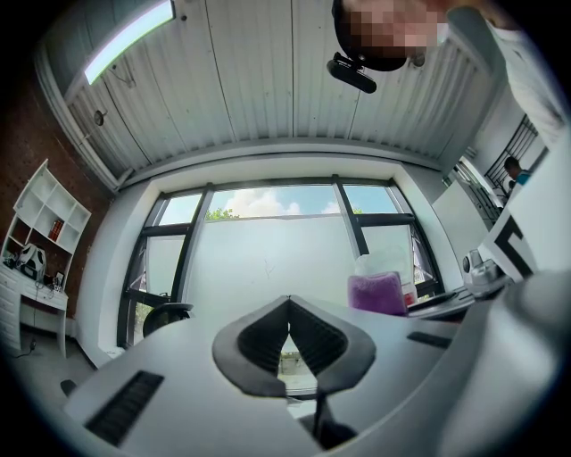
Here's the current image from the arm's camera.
Given the surface at (196, 297) and the surface at (330, 125), return the one farther from the camera. Reply in plain English.

The surface at (330, 125) is the farther one.

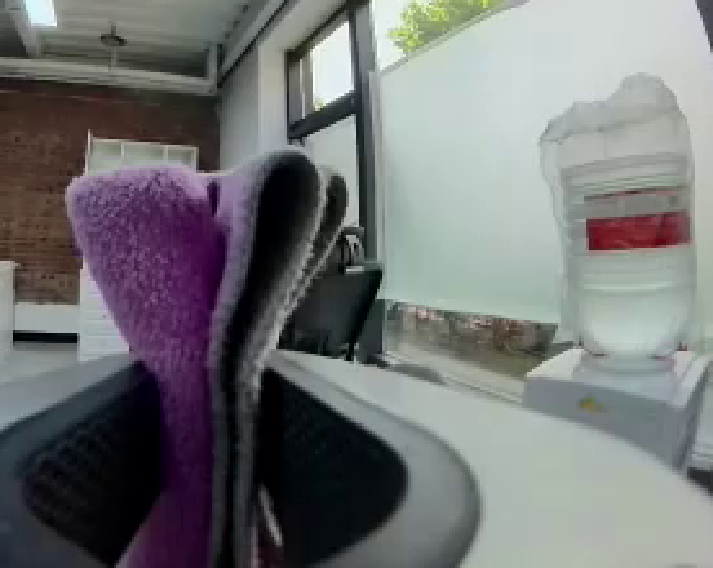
Given the surface at (468, 16) and the surface at (262, 9), return the one farther from the camera. Reply in plain English.

The surface at (262, 9) is the farther one.

